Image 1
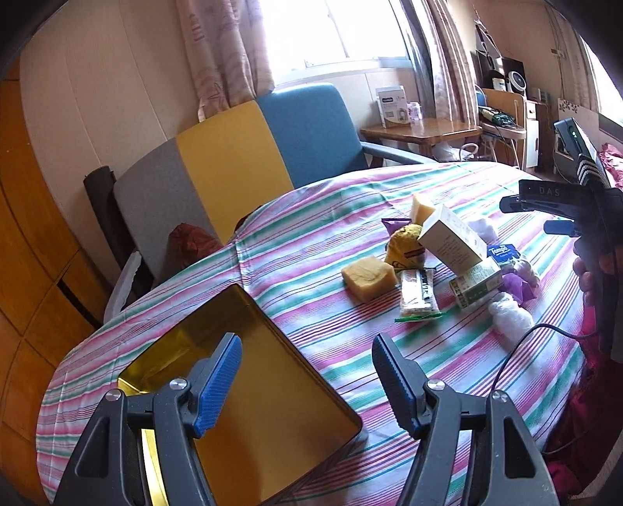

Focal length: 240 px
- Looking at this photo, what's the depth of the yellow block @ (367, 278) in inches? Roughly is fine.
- 13 inches
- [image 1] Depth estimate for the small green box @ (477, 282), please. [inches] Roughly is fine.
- 9 inches
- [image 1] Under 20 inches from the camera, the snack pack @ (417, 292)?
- yes
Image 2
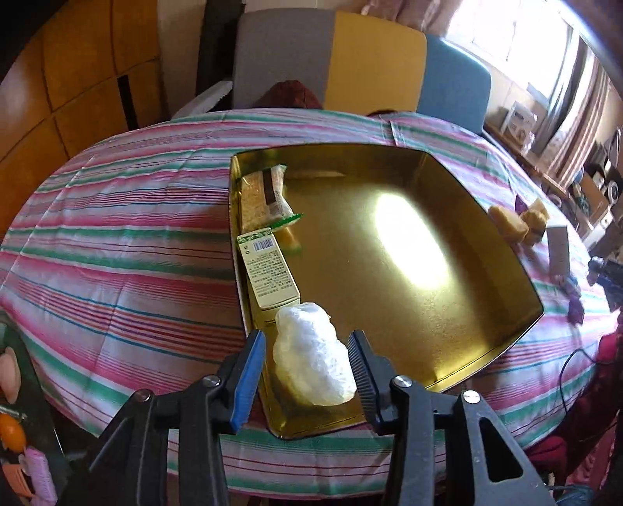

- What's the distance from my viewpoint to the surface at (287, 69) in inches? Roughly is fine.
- 27 inches
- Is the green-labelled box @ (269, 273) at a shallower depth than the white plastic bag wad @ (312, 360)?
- no
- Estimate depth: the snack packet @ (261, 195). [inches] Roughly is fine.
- 9 inches
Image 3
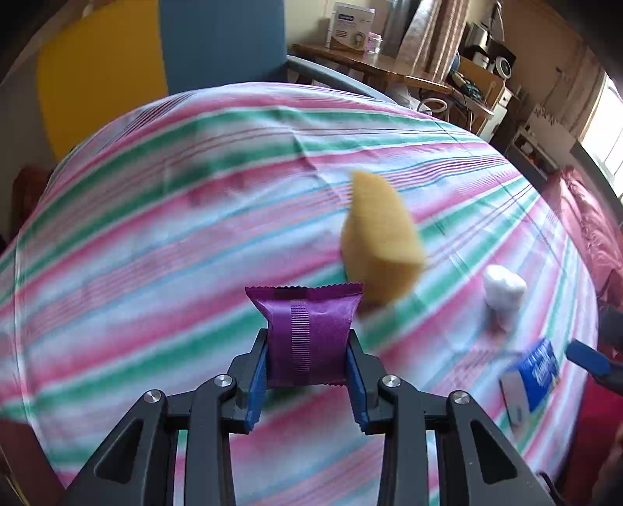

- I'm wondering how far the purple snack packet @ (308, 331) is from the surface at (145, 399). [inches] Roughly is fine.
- 3 inches
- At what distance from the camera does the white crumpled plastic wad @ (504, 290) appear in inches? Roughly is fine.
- 6 inches
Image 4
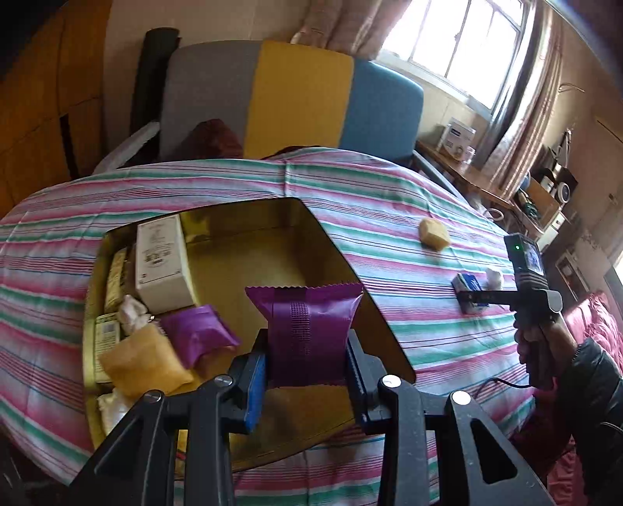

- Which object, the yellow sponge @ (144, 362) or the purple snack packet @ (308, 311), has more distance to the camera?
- the yellow sponge
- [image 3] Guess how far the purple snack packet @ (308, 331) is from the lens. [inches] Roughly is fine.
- 4 inches
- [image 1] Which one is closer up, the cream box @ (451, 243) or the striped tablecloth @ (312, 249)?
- the cream box
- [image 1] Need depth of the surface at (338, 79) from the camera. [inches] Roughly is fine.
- 42 inches
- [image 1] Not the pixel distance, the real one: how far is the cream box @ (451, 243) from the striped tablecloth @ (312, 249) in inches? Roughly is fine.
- 10 inches
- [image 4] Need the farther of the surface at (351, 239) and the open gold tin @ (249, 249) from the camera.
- the surface at (351, 239)
